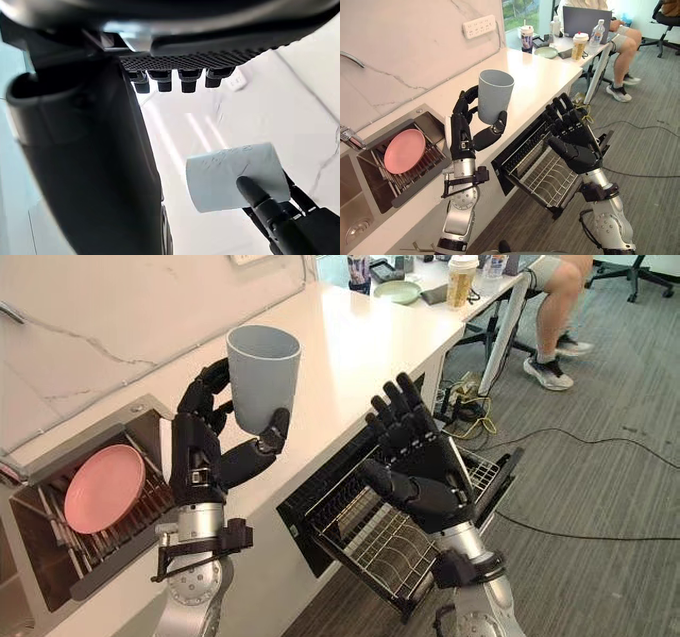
Measured from the camera, the small cylinder @ (235,175) is 0.233m away.
Measured from the camera, the spot at pixel (139,119) is 0.068m away.
Measured from the camera, the spot at pixel (217,58) is 0.074m away.
Measured from the camera, the spot at pixel (252,88) is 0.799m away.
Measured from the camera, the spot at pixel (259,150) is 0.231m away.
